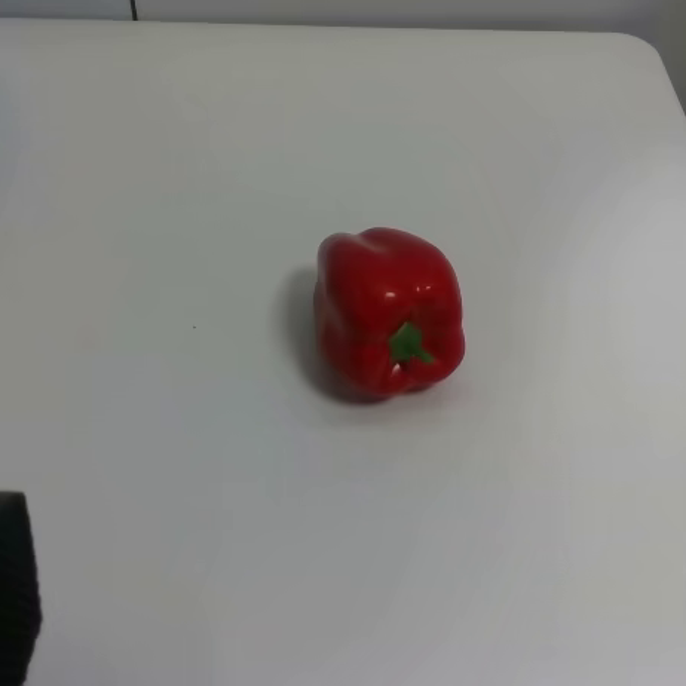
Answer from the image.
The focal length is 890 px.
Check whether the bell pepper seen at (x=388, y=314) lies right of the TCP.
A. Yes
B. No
A.

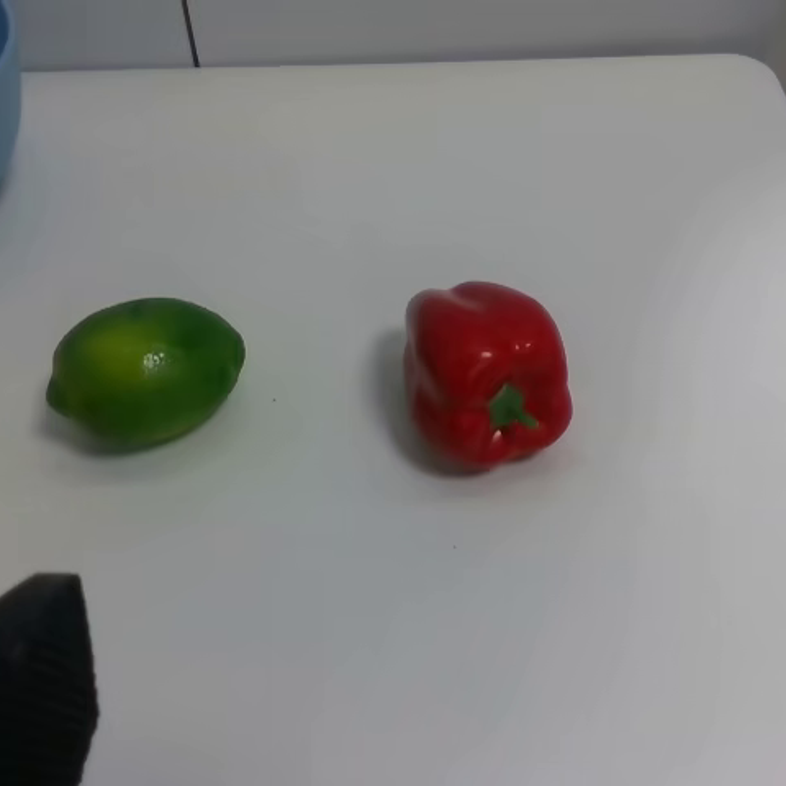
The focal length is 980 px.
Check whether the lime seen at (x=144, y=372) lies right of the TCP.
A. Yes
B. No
B.

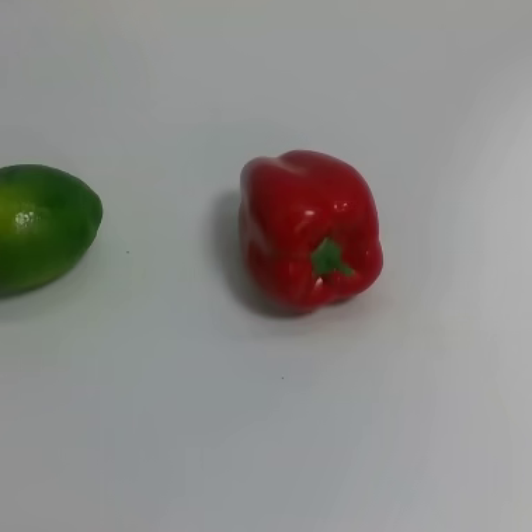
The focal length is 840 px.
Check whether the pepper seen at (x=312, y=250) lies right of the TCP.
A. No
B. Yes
B.

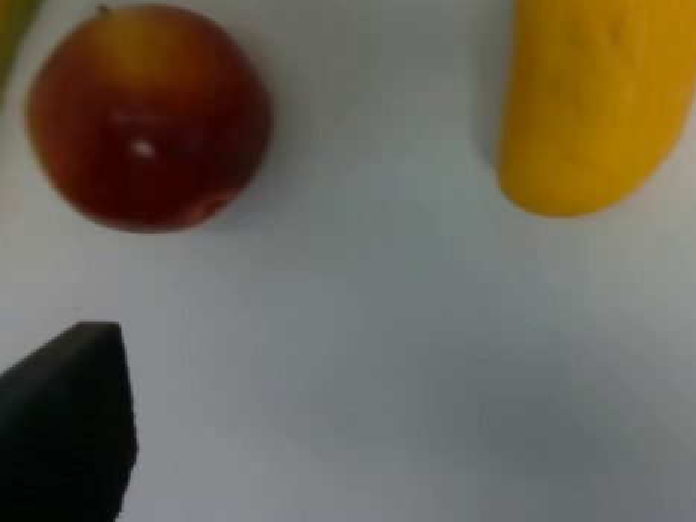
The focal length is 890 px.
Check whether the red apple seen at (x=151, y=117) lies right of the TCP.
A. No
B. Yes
A.

